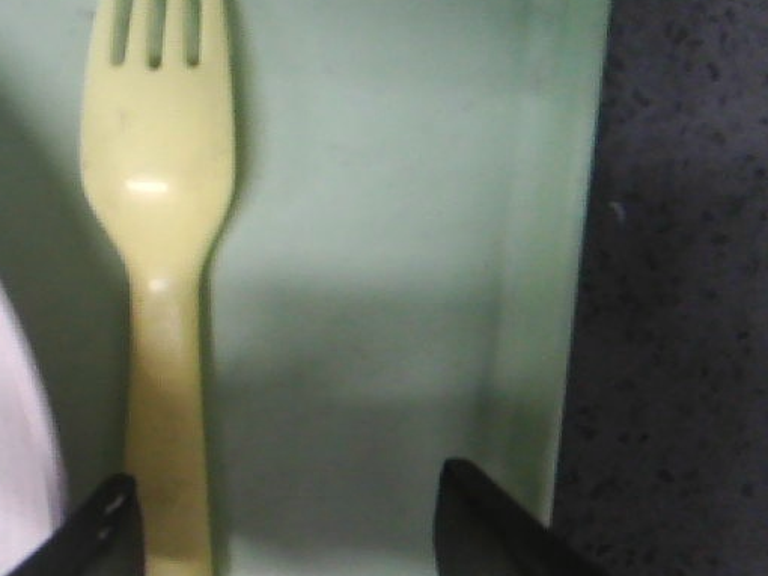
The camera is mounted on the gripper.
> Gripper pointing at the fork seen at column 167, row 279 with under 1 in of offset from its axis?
No.
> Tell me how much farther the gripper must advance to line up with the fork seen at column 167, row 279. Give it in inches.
0.9
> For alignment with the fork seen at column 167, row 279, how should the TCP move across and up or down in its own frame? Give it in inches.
left: 0.9, up: 1.3
